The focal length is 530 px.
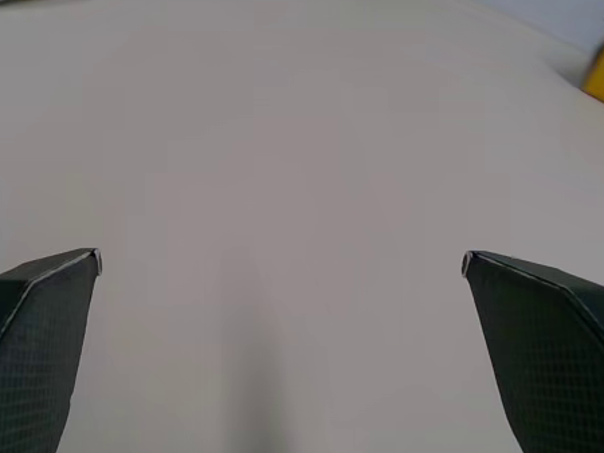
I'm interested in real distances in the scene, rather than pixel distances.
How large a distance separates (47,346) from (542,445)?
7.3 centimetres

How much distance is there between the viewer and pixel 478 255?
10.4 cm

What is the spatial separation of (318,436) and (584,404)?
100mm

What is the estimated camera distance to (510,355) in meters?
0.089

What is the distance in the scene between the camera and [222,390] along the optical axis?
0.518ft

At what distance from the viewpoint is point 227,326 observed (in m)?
0.177

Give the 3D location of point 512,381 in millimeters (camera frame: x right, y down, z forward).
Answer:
(34, 25, 88)

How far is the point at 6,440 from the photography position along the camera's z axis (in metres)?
0.060

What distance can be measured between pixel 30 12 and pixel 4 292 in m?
0.324

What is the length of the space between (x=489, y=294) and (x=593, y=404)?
0.032 m

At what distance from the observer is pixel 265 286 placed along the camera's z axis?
19.5 centimetres

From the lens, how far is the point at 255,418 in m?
0.154

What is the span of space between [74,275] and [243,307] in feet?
0.333

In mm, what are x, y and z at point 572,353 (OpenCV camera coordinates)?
(35, 17, 72)

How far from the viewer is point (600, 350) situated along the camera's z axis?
67 mm

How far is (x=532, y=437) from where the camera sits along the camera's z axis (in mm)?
81

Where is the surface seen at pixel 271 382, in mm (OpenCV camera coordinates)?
(-10, 49, 166)
